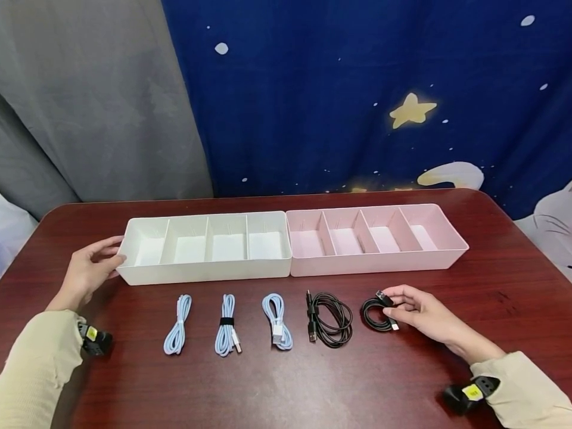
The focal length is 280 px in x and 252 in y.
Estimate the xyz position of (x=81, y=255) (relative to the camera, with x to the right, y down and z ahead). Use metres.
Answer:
(-0.304, 0.068, 0.394)

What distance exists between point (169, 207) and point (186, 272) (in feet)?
0.682

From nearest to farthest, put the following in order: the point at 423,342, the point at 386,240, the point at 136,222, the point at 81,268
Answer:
the point at 81,268, the point at 423,342, the point at 136,222, the point at 386,240

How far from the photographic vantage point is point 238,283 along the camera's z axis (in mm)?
489

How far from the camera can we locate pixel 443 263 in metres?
0.515

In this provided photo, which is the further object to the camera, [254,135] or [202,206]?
[202,206]

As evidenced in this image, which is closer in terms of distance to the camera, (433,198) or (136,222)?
(136,222)

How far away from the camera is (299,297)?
0.472 metres

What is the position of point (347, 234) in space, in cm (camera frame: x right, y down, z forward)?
(12.1, 4.4, 57.1)

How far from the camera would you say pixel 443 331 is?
0.376 metres

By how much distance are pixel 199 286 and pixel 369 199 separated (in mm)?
430

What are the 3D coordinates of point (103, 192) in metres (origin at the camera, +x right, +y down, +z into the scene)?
(-0.410, -0.055, 0.598)

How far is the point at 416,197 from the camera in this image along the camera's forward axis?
68.0 centimetres

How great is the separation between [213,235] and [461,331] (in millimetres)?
418

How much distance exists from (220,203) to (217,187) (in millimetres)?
41

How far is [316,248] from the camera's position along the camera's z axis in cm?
54.4

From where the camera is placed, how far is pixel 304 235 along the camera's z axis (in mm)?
568

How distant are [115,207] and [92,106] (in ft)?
0.854

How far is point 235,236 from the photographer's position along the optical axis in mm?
552

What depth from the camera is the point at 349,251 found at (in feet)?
1.765

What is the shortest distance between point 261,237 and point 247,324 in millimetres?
182

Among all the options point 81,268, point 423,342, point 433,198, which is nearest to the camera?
point 81,268

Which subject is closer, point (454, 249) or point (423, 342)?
point (423, 342)
